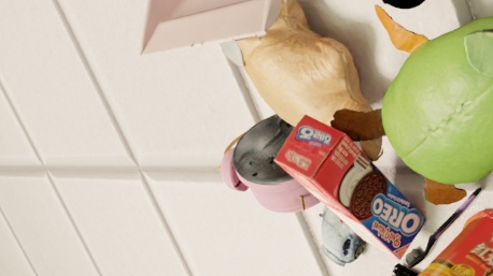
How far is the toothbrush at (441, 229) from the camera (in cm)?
102.9
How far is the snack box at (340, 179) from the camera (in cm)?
98.4
